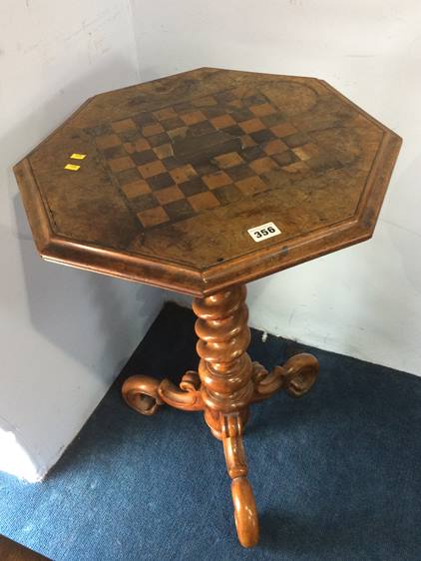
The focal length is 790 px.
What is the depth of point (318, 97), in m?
1.352
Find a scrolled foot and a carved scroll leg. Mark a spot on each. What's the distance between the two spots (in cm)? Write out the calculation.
Scrolled foot: at (163, 393), depth ≈ 164.0 cm
Carved scroll leg: at (239, 480), depth ≈ 149.6 cm
Offset in the image plane ≈ 21.1 cm
Depth offset = 164.0 - 149.6 = 14.4 cm
Total distance = √(offset in the image plane² + depth offset²) = √(21.1² + 14.4²) = 25.5 cm
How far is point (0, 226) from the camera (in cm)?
133.0
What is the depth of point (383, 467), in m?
1.603
